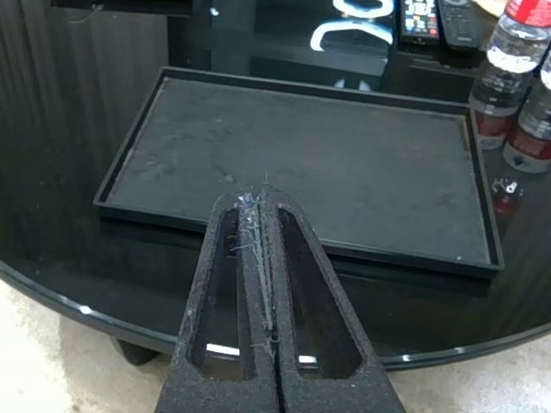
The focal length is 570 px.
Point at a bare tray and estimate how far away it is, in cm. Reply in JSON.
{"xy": [311, 156], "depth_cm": 58.9}
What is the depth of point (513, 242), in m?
0.517
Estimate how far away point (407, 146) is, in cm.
60.5
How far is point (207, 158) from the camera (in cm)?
58.4
